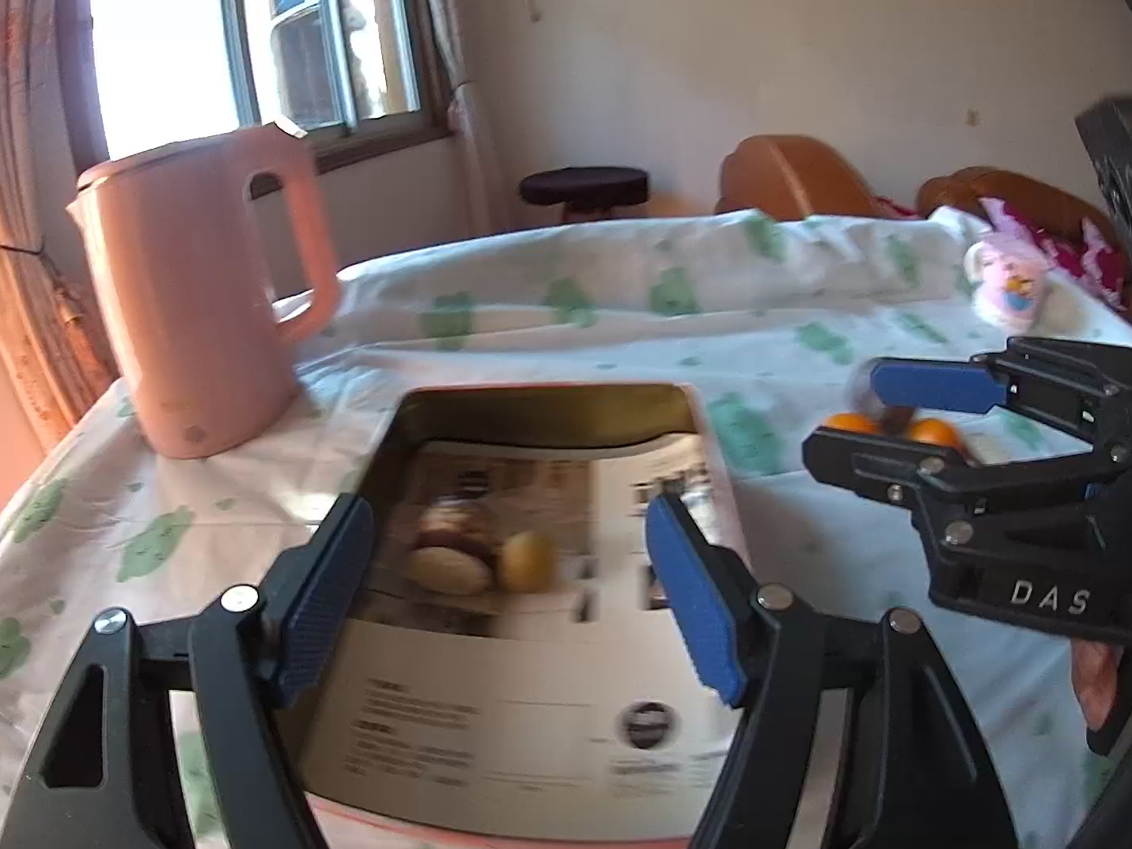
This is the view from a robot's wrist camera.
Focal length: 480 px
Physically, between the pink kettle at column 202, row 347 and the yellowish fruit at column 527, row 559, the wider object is the pink kettle.
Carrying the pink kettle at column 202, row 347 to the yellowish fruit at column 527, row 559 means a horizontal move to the right in the frame.
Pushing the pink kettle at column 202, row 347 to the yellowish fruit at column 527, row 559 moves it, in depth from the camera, closer
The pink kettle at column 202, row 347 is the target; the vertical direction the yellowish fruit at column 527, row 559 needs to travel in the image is up.
